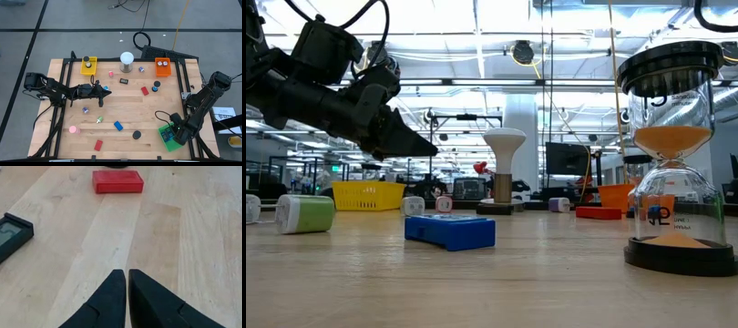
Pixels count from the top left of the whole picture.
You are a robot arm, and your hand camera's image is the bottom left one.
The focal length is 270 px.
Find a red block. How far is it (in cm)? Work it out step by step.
Position in the image: (118, 180)
Edge pixels: (93, 181), (143, 181)
Size in pixels = 143 - 93 = 50 px
Real size ≈ 6.5 cm
Depth = focal length · real size / size in pixels = 270 · 6.5 / 50 = 35.1 cm
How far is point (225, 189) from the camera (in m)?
0.377
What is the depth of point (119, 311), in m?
0.070
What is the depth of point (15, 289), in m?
0.216
